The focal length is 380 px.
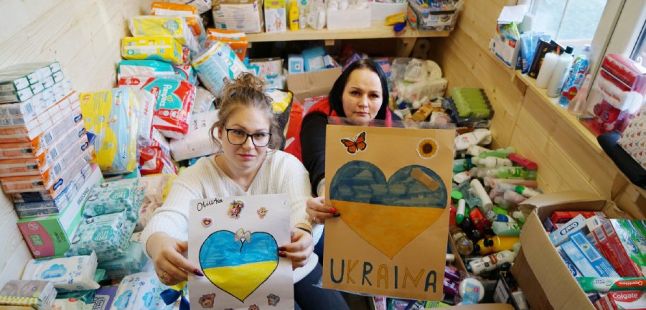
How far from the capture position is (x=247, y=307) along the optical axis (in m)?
0.85

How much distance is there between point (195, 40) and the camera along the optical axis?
242 cm

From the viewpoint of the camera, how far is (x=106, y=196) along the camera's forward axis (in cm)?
142

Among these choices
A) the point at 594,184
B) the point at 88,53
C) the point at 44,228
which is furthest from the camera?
the point at 88,53

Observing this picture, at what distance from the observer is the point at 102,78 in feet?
6.12

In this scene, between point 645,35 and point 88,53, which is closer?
point 645,35

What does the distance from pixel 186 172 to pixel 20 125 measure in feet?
1.65

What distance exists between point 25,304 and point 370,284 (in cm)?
100

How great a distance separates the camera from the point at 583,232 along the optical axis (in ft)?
4.04

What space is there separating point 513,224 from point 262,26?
2159mm

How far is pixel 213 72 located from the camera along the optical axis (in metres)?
2.33

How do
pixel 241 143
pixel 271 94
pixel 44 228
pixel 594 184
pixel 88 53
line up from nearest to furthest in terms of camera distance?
1. pixel 241 143
2. pixel 44 228
3. pixel 594 184
4. pixel 88 53
5. pixel 271 94

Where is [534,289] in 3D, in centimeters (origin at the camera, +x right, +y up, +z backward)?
(69, -44, -124)

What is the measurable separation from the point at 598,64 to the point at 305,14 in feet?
6.45

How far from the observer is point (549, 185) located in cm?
176

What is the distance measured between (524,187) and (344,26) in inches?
68.8

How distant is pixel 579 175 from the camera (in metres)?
1.56

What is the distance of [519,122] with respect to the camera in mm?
1994

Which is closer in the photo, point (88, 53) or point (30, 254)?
point (30, 254)

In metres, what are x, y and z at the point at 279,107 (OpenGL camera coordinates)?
(-0.26, 0.29, -2.29)

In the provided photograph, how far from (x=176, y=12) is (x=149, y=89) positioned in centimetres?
79

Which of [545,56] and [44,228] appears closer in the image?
[44,228]

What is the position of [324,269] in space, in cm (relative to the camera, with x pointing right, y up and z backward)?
(0, -27, -88)
